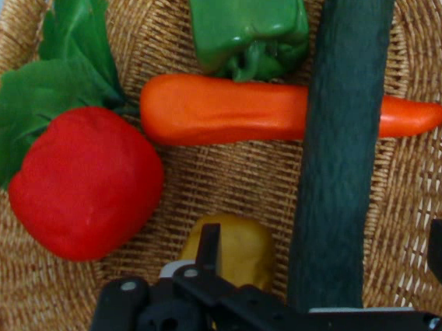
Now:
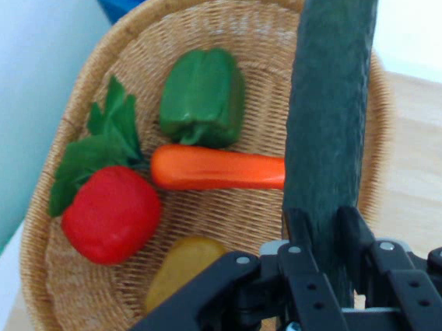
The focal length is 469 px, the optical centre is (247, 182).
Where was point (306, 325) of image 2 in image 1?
on the gripper
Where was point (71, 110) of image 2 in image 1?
[9, 15]
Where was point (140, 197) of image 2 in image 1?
[128, 156]
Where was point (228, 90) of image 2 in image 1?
out of view
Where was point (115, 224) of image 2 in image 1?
[90, 201]
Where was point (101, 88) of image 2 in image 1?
out of view
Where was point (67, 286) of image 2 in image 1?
[29, 289]
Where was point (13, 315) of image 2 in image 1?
out of view
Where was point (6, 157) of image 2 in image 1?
out of view
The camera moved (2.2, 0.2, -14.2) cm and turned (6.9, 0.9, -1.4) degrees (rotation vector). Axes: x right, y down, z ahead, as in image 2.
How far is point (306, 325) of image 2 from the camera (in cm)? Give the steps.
Match in image 1: it moves with the camera, so can't triangulate
Depth by eye: about 10.2 cm
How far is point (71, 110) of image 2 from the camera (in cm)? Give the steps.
Match in image 1: (9, 15)
Lens distortion: small
Corrected for the turn = (9, 15) rotated by (-6.9, -0.9, 1.4) degrees = (12, 70)
Disparity in x = 12 - 71 = -59 px
Pixels from centre = 12 - 247 = -235 px
Depth = (focal length * move right - pixels from centre * move ahead) / disparity = (469 * 2.2 - (-235) * (-14.2)) / (-59) = (1031.8 - 3337) / (-59) = -2305.2 / (-59) = 39.1 cm
